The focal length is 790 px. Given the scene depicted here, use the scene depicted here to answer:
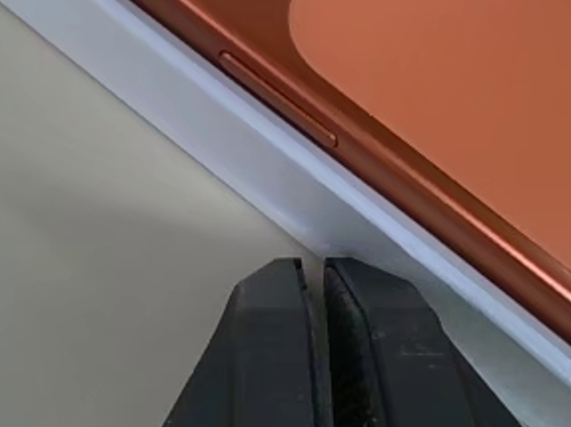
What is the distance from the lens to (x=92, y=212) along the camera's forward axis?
0.099m

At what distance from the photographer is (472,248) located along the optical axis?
89 mm

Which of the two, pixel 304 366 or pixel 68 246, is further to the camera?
pixel 68 246

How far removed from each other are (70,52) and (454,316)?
0.195ft

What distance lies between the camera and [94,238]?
9.8cm

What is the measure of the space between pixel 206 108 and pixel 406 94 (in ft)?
0.076

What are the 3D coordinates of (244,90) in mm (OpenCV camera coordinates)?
(-5, -14, 91)

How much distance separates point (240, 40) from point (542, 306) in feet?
0.147

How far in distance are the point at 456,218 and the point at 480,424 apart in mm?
28

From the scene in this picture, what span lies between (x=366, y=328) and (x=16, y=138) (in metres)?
0.053

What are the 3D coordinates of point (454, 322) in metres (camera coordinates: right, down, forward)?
(0.020, 0.013, 0.093)

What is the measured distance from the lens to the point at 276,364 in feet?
0.230

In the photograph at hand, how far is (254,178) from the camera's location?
0.325ft

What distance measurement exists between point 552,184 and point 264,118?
3.4cm

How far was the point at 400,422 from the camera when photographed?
6.4 centimetres

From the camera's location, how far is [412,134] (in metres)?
0.089

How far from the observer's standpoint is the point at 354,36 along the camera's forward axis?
9.2 cm

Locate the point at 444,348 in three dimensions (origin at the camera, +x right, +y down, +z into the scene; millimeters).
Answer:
(15, 12, 73)

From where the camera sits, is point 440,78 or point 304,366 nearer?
point 304,366

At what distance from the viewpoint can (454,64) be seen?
0.094m
